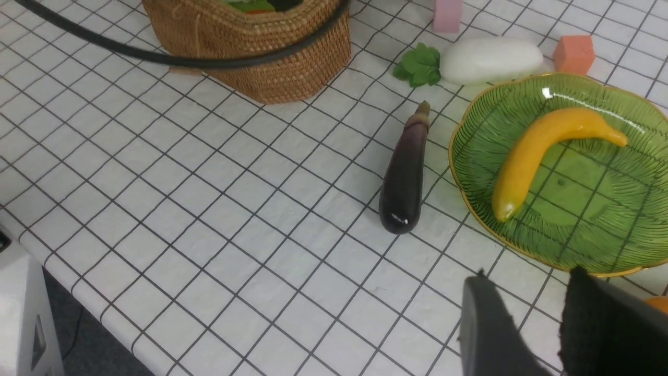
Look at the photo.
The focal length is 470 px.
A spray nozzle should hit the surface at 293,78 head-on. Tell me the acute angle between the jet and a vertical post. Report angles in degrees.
85 deg
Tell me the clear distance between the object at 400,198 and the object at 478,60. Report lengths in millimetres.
64mm
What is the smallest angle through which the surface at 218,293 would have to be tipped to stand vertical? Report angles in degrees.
90 deg
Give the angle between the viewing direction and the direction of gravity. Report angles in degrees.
33 deg
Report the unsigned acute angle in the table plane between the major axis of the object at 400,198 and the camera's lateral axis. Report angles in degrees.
80 deg
